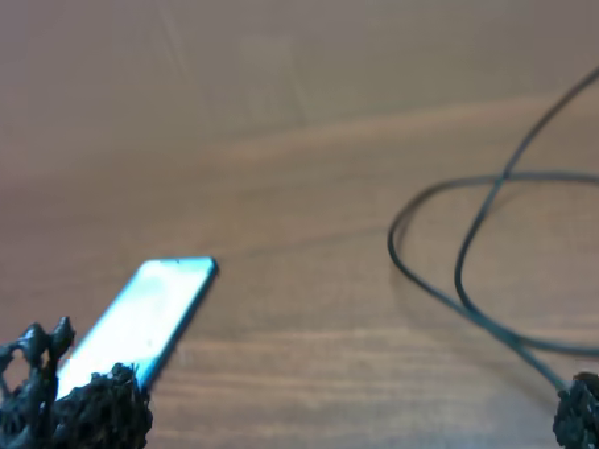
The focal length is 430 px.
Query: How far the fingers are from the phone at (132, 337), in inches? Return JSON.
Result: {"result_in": 11.0}
